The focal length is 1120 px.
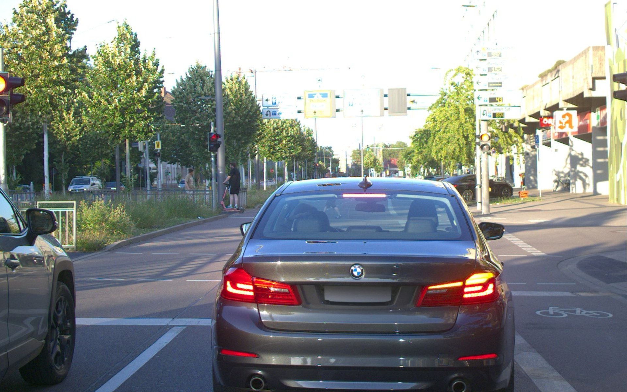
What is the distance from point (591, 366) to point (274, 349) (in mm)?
3660

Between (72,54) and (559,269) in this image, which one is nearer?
(559,269)

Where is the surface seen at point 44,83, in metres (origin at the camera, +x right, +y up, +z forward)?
(-6.63, 2.67, 27.75)

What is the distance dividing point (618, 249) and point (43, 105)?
47.5 ft

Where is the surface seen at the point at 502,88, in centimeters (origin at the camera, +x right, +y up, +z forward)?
(724, 389, 4232)

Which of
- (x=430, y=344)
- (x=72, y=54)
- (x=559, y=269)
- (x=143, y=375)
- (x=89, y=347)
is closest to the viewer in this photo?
(x=430, y=344)

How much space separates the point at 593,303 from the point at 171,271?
266 inches

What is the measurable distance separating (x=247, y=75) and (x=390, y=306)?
5879cm

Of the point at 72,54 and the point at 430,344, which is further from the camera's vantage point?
the point at 72,54

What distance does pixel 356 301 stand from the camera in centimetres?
616

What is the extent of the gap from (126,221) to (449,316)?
724 inches

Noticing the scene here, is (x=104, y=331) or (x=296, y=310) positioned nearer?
(x=296, y=310)

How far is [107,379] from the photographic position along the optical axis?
8231 mm

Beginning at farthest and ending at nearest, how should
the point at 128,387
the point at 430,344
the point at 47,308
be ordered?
the point at 128,387 → the point at 47,308 → the point at 430,344

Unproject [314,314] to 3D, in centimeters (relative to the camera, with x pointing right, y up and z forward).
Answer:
(2, -63, 585)

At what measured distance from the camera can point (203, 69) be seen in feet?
176

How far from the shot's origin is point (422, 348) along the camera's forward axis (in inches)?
235

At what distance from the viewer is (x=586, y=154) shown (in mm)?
63354

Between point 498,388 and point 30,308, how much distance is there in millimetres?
2866

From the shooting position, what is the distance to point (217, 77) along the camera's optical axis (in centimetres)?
5342

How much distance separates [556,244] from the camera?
76.9 feet

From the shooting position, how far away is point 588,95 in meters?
56.2

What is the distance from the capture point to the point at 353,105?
7618cm
